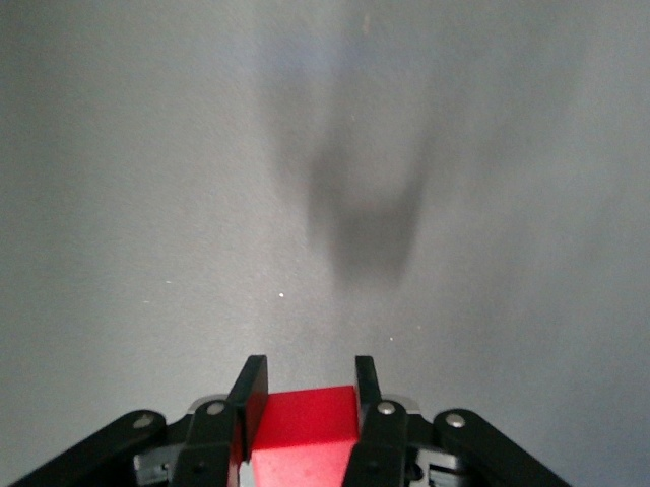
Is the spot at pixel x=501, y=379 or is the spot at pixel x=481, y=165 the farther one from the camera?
The spot at pixel x=501, y=379 is farther.
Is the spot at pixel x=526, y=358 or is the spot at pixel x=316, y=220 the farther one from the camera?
The spot at pixel x=526, y=358 is farther.
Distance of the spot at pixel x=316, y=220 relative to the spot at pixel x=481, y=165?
Straight line: 0.09m.
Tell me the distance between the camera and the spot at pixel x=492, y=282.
Its depth is about 0.22m.
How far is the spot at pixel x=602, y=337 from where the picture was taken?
0.23m or so.
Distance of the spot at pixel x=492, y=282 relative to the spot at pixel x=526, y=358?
It's about 0.06m.
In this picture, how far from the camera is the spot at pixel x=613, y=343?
It's about 0.24m away.
